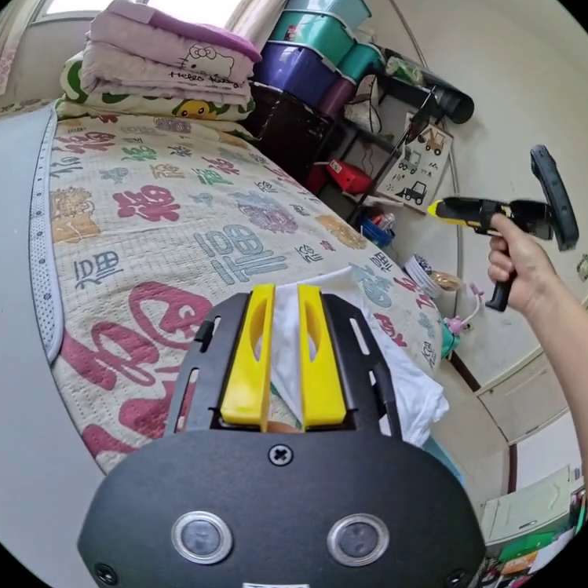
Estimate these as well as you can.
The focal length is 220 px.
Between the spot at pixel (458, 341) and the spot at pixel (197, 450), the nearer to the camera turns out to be the spot at pixel (197, 450).
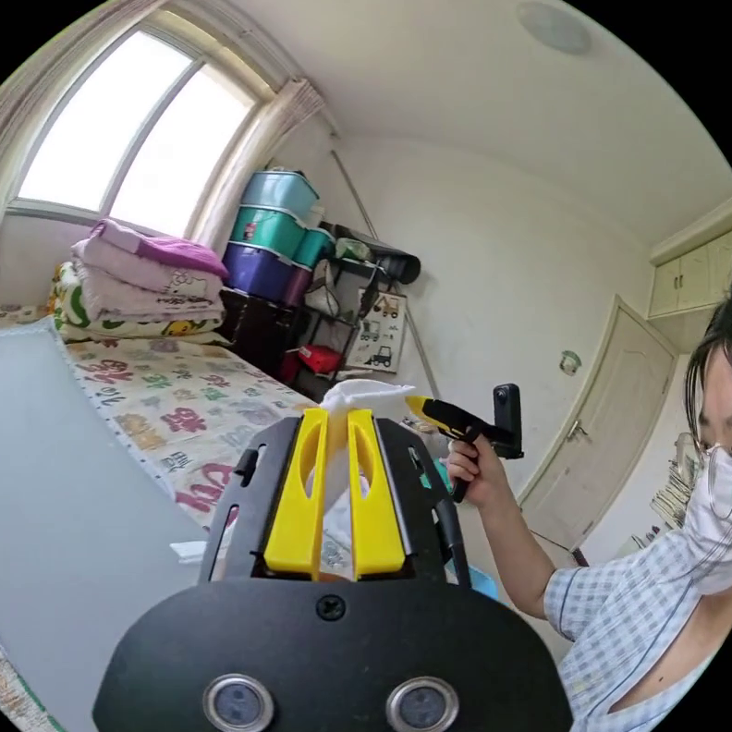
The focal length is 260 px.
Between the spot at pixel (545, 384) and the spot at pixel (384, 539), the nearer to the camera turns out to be the spot at pixel (384, 539).
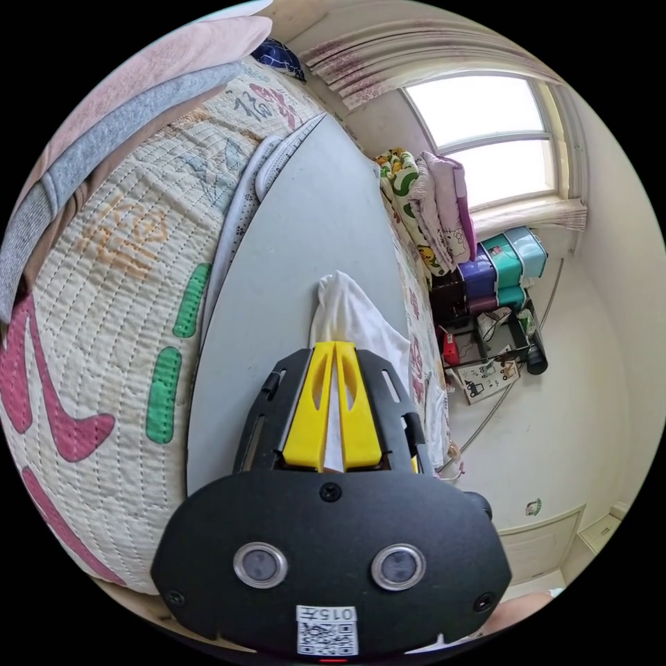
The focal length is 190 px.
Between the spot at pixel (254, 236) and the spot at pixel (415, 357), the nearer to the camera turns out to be the spot at pixel (254, 236).
